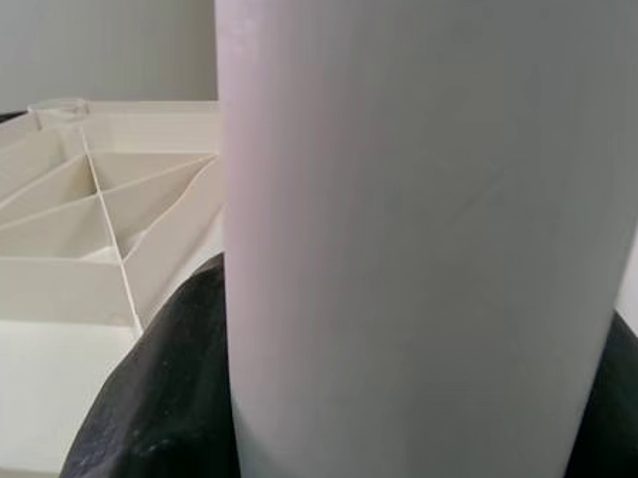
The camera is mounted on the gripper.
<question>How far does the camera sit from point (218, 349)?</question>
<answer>63 mm.</answer>
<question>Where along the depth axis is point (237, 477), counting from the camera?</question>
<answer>62 mm.</answer>
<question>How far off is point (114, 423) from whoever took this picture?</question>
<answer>57 mm.</answer>
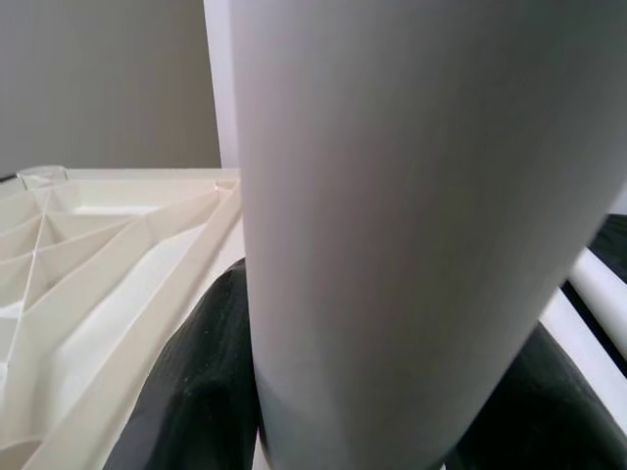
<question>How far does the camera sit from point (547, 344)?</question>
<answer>65 mm.</answer>
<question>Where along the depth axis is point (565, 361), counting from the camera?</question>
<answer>63 mm.</answer>
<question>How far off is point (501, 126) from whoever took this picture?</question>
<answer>41 mm.</answer>
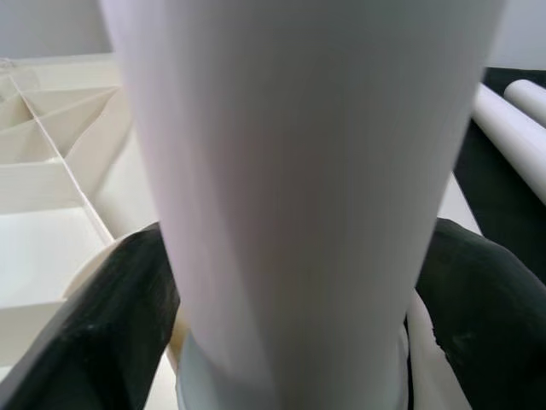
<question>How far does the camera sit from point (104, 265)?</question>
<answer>68 mm.</answer>
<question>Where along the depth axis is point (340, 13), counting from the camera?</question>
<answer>39 mm.</answer>
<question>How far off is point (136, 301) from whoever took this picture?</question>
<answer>61 mm.</answer>
